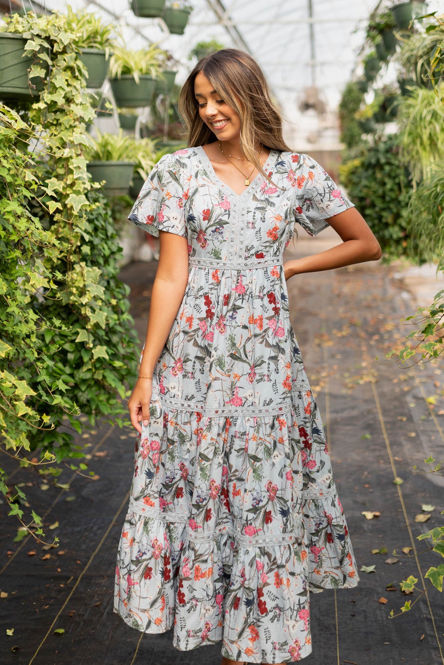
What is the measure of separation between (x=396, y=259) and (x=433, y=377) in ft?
12.8

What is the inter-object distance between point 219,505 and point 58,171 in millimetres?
1283

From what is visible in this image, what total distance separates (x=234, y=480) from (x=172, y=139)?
6.26 m

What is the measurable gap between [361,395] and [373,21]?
4.23 metres

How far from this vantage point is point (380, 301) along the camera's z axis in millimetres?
6492

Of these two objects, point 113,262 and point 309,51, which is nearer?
point 113,262

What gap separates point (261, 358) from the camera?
1622 millimetres

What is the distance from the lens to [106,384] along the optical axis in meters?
2.61

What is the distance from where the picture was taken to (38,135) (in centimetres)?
269

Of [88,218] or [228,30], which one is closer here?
[88,218]

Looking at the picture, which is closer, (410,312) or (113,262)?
(113,262)

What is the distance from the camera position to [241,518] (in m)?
1.60

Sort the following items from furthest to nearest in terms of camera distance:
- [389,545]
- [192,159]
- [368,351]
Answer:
[368,351] → [389,545] → [192,159]

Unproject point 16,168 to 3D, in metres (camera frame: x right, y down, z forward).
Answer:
(-0.50, -0.40, 1.64)

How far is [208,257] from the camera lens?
1.61m

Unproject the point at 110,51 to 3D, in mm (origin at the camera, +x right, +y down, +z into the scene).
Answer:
(-528, -1333, 3205)

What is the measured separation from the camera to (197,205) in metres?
1.56

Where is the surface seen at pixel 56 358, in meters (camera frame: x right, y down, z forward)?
(-0.60, 0.10, 2.44)

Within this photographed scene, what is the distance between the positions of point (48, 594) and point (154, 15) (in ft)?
12.4

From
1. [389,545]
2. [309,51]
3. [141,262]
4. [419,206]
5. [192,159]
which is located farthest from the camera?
[309,51]

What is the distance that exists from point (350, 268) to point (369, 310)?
2537 millimetres

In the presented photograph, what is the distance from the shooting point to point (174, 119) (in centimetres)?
724

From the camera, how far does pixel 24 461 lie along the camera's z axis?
1.72m
